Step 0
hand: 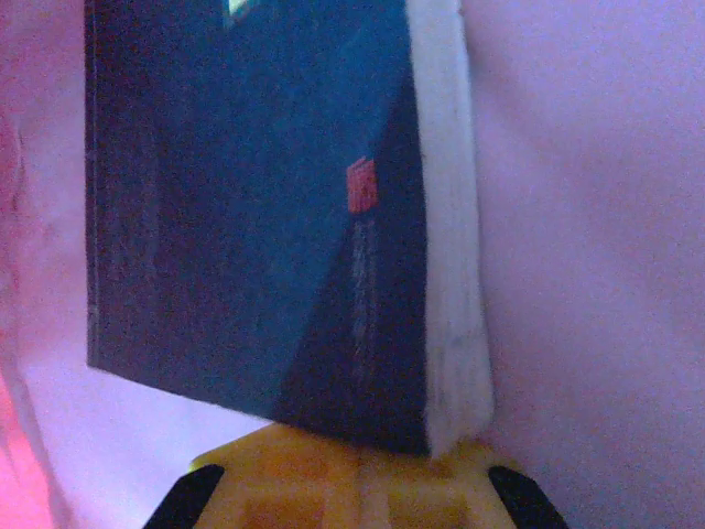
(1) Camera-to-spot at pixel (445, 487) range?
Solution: 5.9 cm
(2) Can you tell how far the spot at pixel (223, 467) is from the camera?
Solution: 6.3 cm
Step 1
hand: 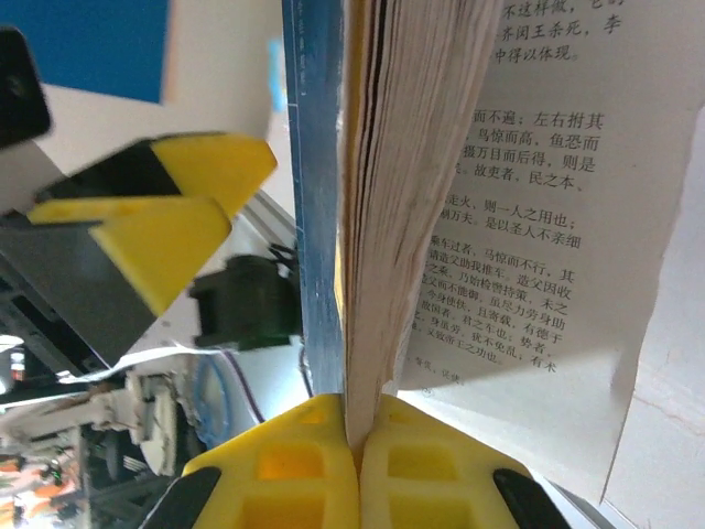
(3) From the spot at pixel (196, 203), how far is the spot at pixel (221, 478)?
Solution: 10.3 cm
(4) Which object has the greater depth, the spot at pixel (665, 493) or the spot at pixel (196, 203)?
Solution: the spot at pixel (665, 493)
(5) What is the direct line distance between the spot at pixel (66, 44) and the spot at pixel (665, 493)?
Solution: 66.8 cm
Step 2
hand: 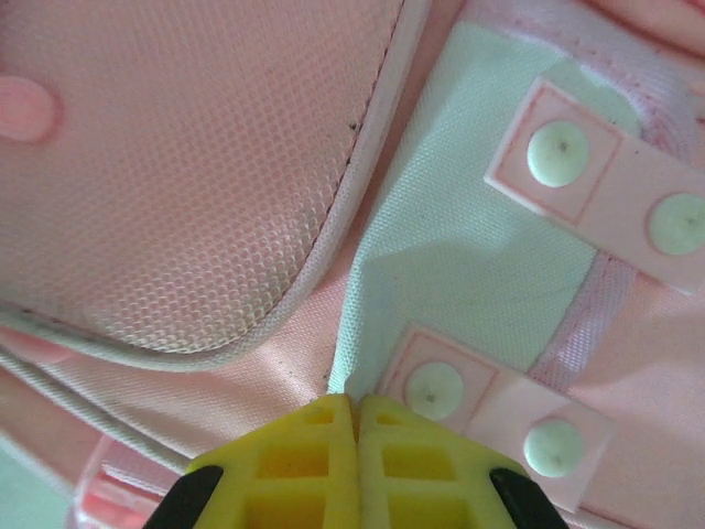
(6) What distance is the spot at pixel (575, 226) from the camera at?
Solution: 9.5 cm
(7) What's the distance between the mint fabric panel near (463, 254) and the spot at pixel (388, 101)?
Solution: 3.7 cm
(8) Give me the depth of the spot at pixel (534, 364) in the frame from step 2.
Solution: 9.8 cm
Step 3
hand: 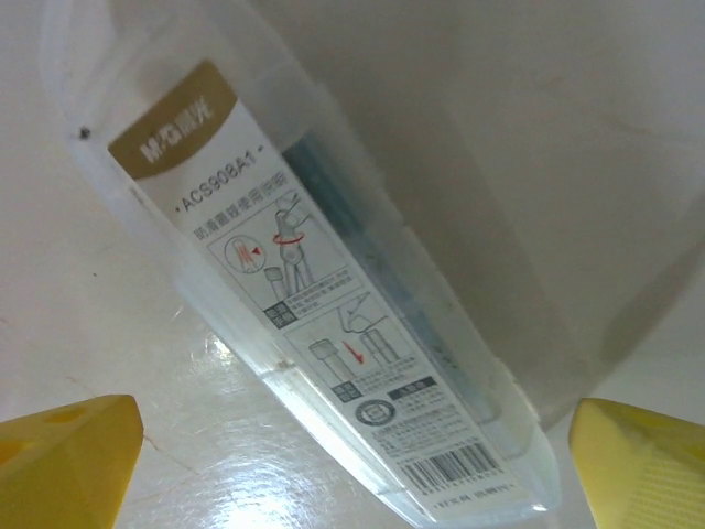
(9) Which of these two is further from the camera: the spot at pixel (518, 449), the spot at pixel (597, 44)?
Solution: the spot at pixel (518, 449)
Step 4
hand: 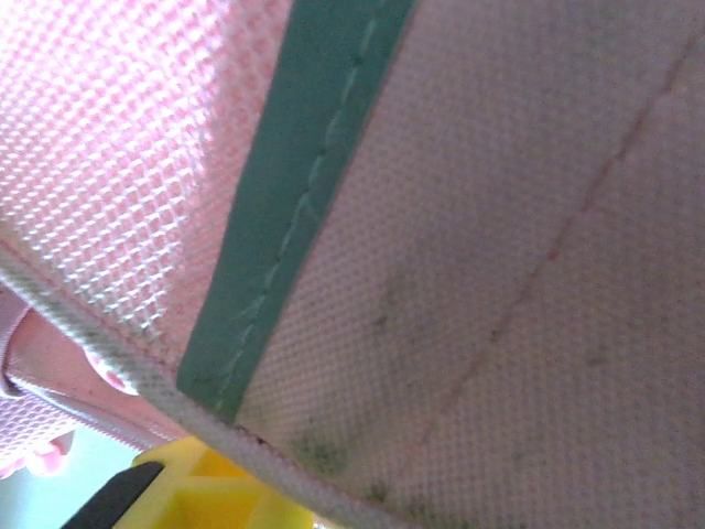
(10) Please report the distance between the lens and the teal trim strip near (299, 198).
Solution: 6.5 cm
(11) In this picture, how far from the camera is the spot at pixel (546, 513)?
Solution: 5.4 cm
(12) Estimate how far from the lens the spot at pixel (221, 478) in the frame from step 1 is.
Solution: 6.1 cm
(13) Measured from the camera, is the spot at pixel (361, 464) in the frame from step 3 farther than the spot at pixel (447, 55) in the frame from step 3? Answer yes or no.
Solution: yes
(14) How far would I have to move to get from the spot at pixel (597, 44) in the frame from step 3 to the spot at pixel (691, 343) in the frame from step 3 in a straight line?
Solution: 6.7 cm
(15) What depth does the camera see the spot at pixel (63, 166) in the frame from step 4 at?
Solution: 7.1 cm
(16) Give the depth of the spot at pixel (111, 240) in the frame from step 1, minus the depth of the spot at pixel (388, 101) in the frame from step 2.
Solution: 3.9 cm
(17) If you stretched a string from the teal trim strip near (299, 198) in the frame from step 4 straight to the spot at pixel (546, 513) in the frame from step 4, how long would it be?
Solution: 5.3 cm
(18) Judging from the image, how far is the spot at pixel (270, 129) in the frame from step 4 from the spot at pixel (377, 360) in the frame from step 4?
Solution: 3.8 cm
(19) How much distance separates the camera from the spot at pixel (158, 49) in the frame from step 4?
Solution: 6.8 cm
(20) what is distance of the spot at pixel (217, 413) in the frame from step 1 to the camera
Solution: 78.4 cm
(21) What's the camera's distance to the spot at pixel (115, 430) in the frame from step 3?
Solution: 8.6 cm
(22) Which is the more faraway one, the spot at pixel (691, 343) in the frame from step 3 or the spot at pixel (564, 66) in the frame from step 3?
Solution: the spot at pixel (691, 343) in the frame from step 3
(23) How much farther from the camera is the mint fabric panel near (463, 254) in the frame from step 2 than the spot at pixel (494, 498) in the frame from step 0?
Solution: 3.9 cm
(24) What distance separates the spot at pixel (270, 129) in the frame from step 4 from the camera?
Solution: 6.6 cm
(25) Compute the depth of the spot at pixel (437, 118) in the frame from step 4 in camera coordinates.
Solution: 6.2 cm
